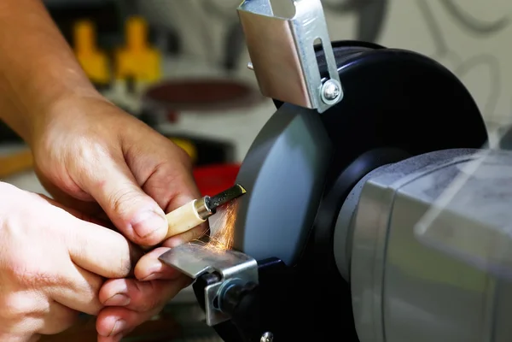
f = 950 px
The metal clamp seen at 212,263 lies at roughly 604 mm from the camera.
The distance between the lens and the chisel is 665 mm.
The estimated width of the metal clamp seen at 212,263 is 48 mm.
